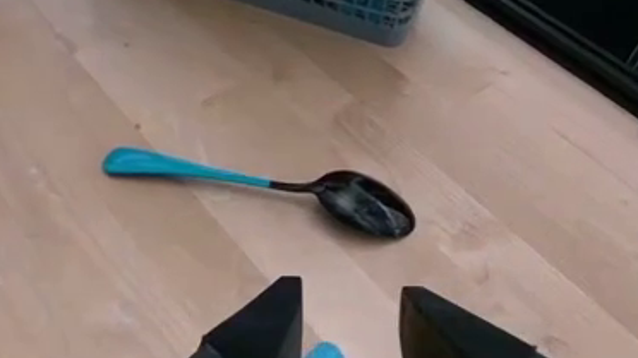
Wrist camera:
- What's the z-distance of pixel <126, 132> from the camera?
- Maybe 37.0cm.
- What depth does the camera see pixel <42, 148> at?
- Close to 35.6cm.
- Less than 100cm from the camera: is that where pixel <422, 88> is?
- yep
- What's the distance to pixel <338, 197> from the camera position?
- The camera is 33.7cm from pixel <338, 197>.
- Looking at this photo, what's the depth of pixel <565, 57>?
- 44.8cm or so.
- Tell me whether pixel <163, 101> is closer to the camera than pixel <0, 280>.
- nope
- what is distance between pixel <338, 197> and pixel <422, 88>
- It's about 13.3cm.
